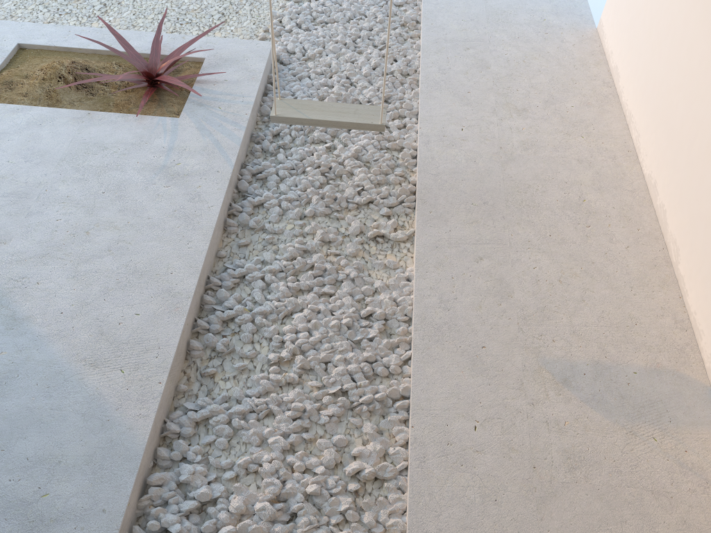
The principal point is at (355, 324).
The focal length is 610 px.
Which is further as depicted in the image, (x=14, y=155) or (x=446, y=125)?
(x=446, y=125)

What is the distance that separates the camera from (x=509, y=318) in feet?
7.75

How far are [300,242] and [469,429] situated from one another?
3.55 feet

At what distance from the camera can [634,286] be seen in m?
2.49

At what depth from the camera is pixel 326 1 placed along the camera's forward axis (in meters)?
3.89

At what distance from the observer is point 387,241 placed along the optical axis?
2660mm

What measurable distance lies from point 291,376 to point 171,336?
45 cm

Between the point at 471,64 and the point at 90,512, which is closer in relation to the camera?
the point at 90,512

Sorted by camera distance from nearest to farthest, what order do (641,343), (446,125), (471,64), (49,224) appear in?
(641,343)
(49,224)
(446,125)
(471,64)

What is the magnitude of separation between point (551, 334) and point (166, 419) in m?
1.43

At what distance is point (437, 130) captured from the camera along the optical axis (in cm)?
307

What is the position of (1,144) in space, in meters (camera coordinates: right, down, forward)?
(-1.61, -0.82, 2.79)

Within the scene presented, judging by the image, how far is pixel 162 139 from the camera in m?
2.85

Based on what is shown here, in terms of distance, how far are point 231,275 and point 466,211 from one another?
107cm

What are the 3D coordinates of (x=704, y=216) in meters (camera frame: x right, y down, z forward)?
(1.34, -0.42, 2.35)

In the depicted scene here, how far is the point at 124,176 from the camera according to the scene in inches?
106

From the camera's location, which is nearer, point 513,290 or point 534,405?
point 534,405

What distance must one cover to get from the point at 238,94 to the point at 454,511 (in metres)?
2.29

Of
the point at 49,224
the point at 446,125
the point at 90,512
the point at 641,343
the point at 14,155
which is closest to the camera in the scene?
the point at 90,512

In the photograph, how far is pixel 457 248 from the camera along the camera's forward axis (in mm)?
2578

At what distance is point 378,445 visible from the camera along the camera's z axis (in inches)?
80.4

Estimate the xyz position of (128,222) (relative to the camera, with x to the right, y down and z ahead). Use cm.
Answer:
(-93, -42, 251)

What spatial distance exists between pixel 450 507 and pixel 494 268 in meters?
1.05
